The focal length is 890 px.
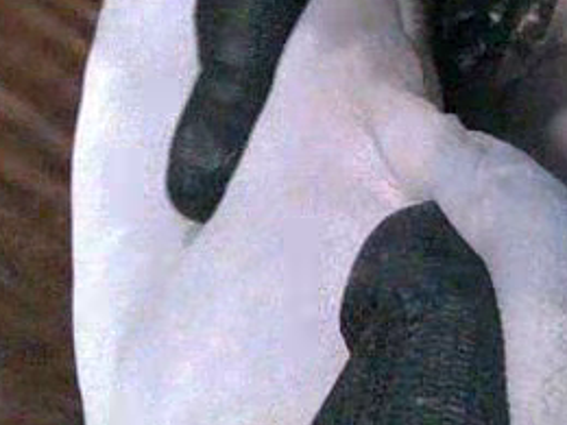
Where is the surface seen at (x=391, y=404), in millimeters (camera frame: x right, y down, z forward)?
(8, 13, 62)

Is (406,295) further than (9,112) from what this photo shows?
No

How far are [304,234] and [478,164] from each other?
0.036 m

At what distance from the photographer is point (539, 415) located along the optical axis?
0.195 ft

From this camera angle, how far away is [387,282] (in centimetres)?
7.3

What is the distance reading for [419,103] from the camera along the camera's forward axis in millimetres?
117

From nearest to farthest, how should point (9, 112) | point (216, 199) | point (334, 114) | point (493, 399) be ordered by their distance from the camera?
point (493, 399), point (334, 114), point (216, 199), point (9, 112)

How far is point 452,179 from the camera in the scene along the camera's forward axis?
0.285ft

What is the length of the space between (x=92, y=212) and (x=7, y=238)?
453 mm

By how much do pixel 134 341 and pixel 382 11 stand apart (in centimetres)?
6.8

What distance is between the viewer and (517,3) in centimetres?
13.5

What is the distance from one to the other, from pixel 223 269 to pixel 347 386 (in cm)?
6.5

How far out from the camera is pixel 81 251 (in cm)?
18.5

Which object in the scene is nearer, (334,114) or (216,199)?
(334,114)

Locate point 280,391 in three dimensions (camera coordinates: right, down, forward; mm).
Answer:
(0, 21, 104)

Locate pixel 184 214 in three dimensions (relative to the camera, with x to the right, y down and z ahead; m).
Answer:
(-0.016, 0.000, 0.154)

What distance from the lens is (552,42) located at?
0.142 meters

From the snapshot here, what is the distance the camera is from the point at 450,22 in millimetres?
138

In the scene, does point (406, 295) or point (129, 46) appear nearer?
point (406, 295)

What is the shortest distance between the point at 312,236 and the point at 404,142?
0.018 meters

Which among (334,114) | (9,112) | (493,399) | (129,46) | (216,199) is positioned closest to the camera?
(493,399)

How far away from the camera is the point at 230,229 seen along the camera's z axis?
0.134m
